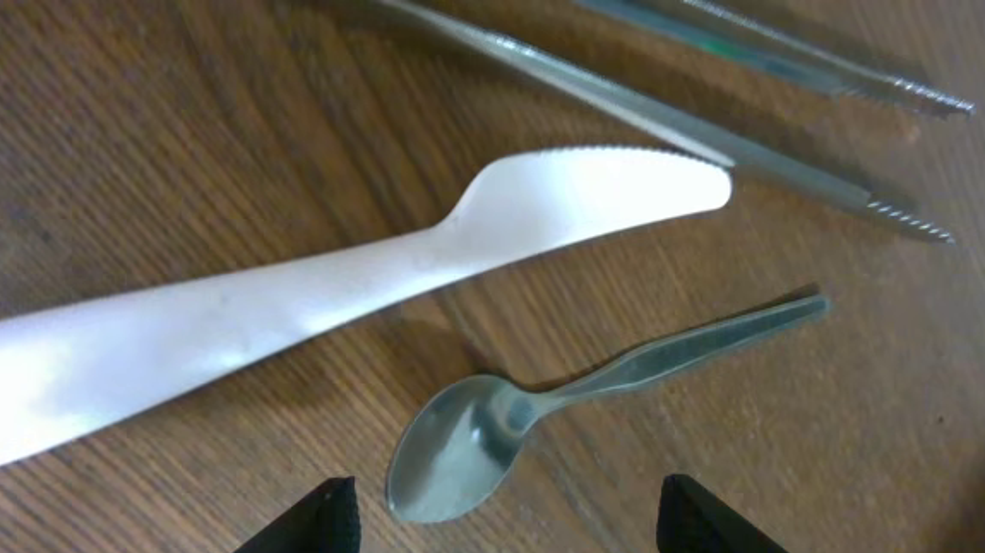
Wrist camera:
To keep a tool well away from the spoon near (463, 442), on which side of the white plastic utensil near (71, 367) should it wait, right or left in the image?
Left
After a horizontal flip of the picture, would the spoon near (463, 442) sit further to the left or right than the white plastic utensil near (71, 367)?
Left
